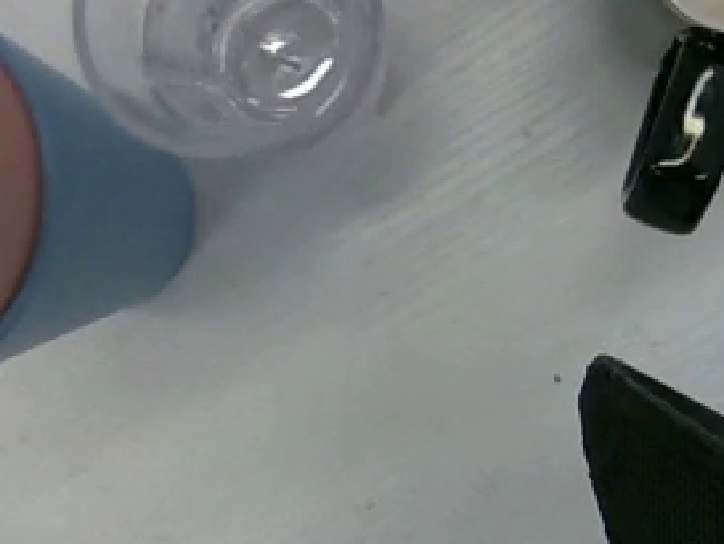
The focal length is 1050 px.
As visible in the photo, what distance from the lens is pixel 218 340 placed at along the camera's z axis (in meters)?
0.328

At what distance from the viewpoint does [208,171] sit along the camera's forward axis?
0.328 m

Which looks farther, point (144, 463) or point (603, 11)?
point (144, 463)

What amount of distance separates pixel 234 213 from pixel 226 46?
0.195 ft

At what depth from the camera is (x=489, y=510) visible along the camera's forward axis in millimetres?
315

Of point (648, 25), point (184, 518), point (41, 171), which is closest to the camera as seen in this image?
point (41, 171)

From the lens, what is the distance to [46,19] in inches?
13.26

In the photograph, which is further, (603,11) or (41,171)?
(603,11)

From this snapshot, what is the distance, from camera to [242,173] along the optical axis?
0.326m

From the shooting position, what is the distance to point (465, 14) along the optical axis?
314mm

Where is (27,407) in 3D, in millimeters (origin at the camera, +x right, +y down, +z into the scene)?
(-111, 45, 339)

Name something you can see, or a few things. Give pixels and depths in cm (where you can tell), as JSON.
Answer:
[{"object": "small clear glass", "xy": [229, 6]}, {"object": "light-blue tumbler", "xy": [102, 234], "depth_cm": 23.5}]

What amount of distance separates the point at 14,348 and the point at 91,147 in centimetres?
4.8

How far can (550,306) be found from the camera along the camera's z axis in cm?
31.1

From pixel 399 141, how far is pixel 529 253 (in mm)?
51

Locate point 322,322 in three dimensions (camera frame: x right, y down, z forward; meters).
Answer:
(-0.013, 0.015, 0.323)

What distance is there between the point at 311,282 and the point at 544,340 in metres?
0.072

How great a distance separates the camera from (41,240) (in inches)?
7.91
